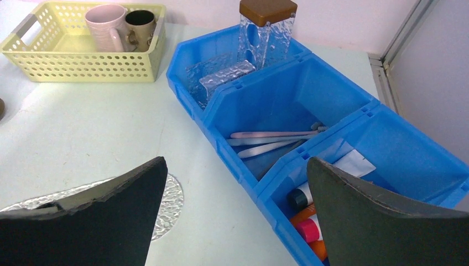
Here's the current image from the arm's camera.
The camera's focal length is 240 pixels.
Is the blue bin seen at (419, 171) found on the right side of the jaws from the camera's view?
yes
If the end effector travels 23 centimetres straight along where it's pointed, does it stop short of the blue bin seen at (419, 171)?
no
